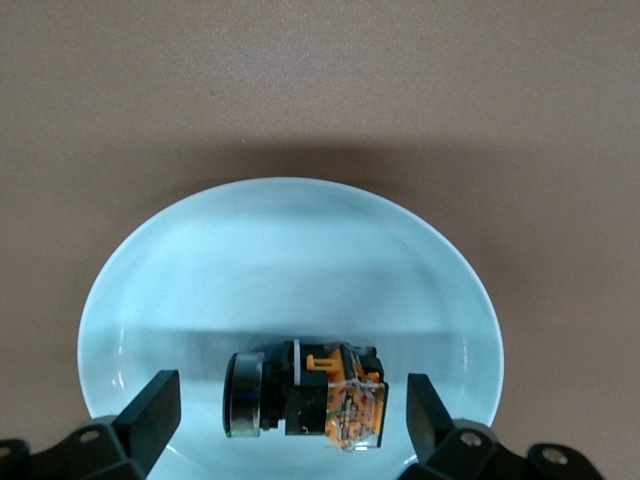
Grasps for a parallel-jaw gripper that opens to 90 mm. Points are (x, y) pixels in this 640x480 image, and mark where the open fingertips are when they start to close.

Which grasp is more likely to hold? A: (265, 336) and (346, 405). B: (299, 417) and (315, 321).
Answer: B

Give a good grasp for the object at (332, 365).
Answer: [[218, 378], [396, 377]]

